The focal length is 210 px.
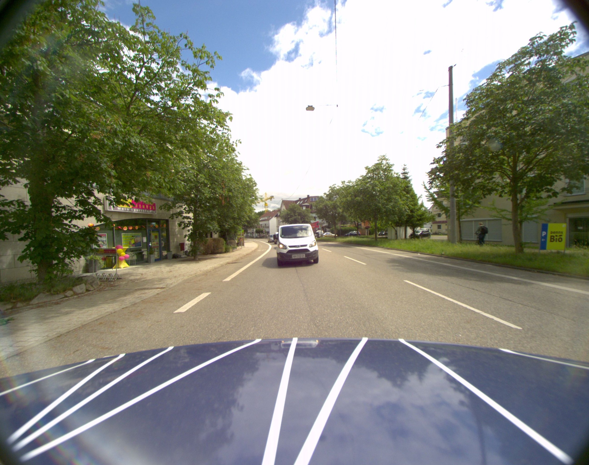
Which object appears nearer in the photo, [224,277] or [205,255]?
[224,277]

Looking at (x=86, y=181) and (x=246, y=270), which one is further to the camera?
(x=246, y=270)

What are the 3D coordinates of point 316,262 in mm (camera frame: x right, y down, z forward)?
(1011, 1364, 10178)

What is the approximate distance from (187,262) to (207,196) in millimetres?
4631

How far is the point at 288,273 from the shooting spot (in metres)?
8.39

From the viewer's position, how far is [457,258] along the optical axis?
10523 mm

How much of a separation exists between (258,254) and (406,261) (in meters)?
11.7

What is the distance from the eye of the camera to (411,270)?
8.37 meters

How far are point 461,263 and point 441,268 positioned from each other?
1955 millimetres

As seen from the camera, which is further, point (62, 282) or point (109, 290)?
point (109, 290)

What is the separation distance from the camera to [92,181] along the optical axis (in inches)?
182

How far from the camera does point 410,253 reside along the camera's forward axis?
14.0m

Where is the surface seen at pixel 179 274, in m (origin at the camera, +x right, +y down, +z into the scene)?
(-5.61, 1.91, 10.01)

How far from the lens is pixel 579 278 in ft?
20.0

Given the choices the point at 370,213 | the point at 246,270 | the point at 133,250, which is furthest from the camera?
the point at 370,213

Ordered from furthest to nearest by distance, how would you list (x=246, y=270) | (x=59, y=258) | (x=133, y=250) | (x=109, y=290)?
(x=133, y=250) > (x=246, y=270) > (x=109, y=290) > (x=59, y=258)

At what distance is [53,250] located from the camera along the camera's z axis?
5535mm

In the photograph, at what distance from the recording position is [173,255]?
15.4 meters

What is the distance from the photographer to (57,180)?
4.64m

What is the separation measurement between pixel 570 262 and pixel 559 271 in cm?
143

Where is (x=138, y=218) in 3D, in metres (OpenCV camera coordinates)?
(-9.59, -0.97, 12.59)

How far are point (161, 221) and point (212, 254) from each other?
5.03 meters

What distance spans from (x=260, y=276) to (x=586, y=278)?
1013cm
